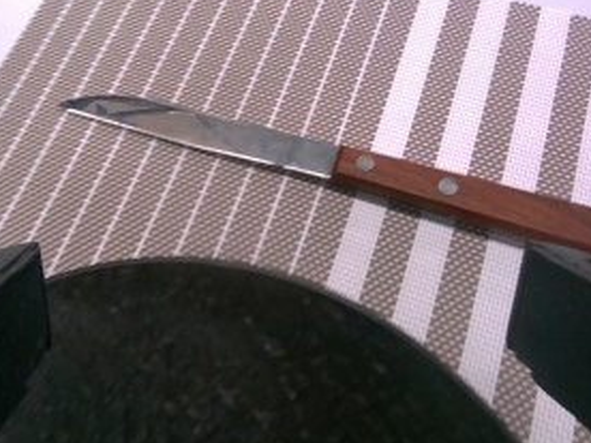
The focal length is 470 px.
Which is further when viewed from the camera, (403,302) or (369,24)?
(369,24)

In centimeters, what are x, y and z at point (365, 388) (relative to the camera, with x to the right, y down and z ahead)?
(1.8, 4.3, 12.4)

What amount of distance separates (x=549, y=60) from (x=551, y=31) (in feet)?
0.05

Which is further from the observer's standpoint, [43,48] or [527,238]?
[43,48]

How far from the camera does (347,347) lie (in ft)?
0.41

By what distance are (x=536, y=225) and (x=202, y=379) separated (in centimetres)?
11.1

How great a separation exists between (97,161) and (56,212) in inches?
0.94

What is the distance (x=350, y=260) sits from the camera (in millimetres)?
157

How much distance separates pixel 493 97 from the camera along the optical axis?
0.18m

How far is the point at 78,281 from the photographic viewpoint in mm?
124

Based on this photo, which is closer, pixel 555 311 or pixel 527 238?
pixel 555 311

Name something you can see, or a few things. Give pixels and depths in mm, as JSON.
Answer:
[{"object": "knife", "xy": [358, 170], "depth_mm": 157}, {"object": "plate", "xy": [230, 390], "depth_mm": 124}]

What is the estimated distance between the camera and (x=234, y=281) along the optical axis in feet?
0.42

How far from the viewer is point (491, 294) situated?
0.16 m

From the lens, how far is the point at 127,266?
0.414 feet

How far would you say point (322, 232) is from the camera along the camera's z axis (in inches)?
6.30

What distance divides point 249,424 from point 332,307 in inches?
1.51

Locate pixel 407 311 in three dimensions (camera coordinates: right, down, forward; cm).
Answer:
(3.5, 2.9, 15.3)
